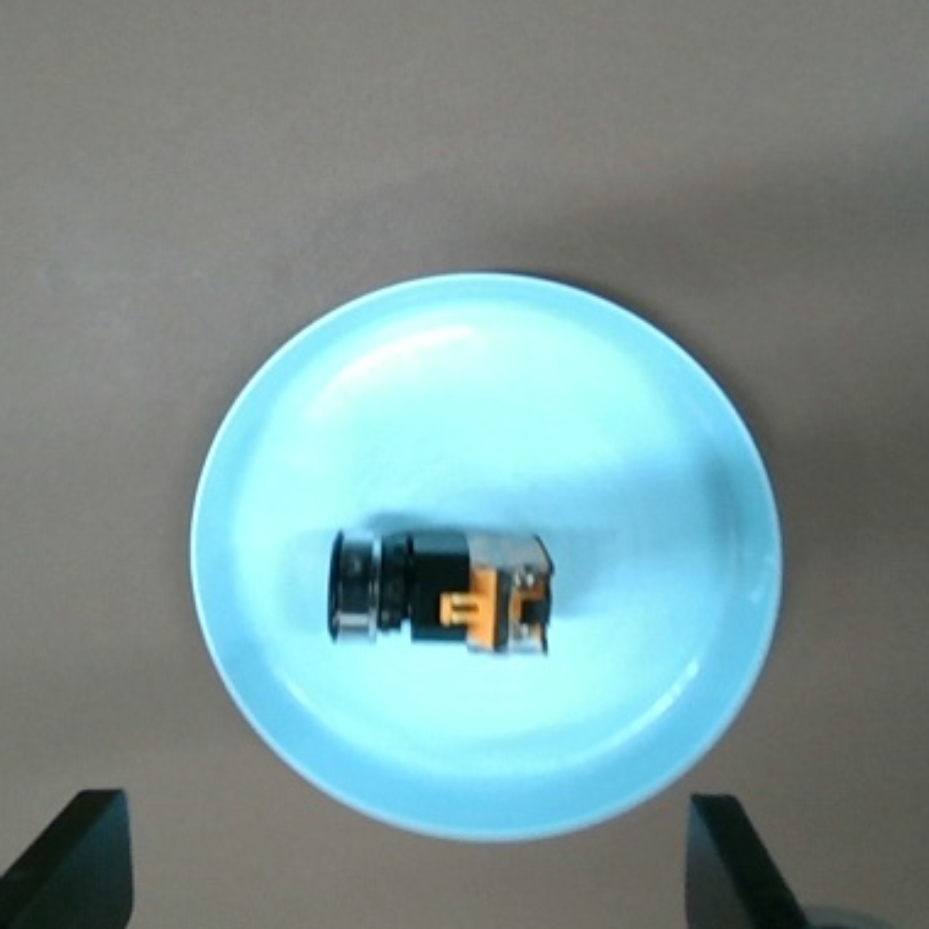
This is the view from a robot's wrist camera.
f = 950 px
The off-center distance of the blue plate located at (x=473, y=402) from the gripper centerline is 1.2 cm to the right.
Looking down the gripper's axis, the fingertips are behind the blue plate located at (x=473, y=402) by 13.9 cm.
